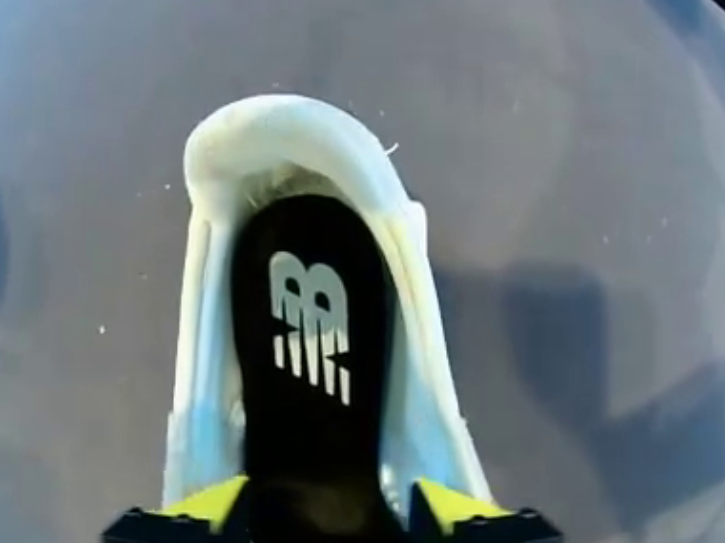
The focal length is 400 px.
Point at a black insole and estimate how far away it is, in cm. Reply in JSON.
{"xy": [310, 279], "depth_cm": 14.5}
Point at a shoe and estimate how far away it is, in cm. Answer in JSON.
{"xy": [313, 389], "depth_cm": 15.4}
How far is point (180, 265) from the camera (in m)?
0.195
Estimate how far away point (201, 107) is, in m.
0.187
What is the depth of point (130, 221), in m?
0.195
